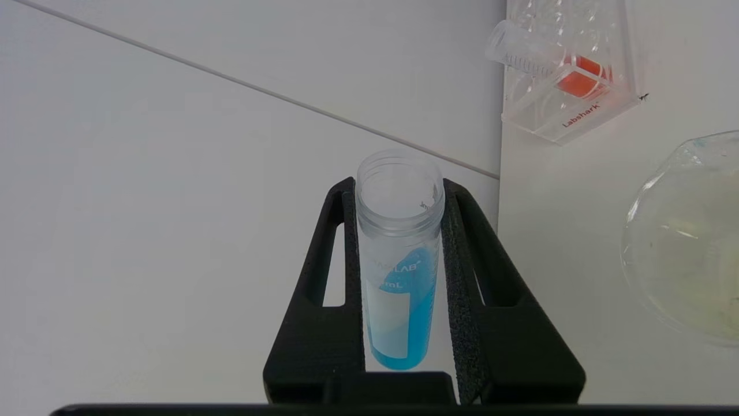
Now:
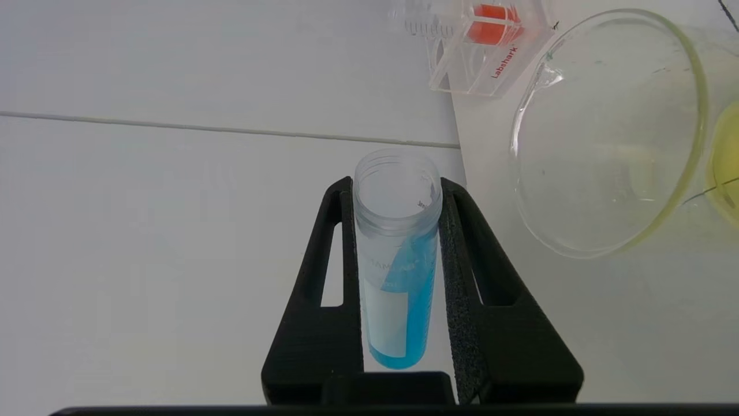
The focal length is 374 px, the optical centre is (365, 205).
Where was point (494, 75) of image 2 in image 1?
[566, 124]
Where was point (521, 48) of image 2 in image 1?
[602, 107]
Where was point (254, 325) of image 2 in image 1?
[272, 302]
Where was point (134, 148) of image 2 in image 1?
[190, 95]
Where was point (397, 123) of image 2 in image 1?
[446, 139]
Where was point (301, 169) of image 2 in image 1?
[348, 159]
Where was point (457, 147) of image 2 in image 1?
[497, 177]
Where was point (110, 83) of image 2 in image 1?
[179, 22]
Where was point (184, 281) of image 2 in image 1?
[213, 242]
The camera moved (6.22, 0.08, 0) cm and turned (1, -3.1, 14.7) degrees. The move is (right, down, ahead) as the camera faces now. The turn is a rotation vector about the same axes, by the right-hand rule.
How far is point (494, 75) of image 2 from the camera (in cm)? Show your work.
In image 1: (566, 124)
Lens distortion: small
Corrected for the turn = (566, 124) rotated by (-1, 3.1, -14.7) degrees = (564, 76)
Parallax in x = 564 - 494 = 70 px
Pixels from centre = 564 - 365 = 199 px
Depth = (focal length × move right - pixels from centre × move ahead) / parallax = (374 × 6.22 - 199 × 0) / 70 = (2326.28 - 0) / 70 = 2326.28 / 70 = 33.2 cm
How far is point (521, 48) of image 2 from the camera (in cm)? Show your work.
In image 1: (602, 107)
Lens distortion: small
Corrected for the turn = (602, 107) rotated by (-1, 3.1, -14.7) degrees = (596, 50)
Parallax in x = 596 - 521 = 75 px
Pixels from centre = 596 - 365 = 231 px
Depth = (focal length × move right - pixels from centre × move ahead) / parallax = (374 × 6.22 - 231 × 0) / 75 = (2326.28 - 0) / 75 = 2326.28 / 75 = 31.0 cm
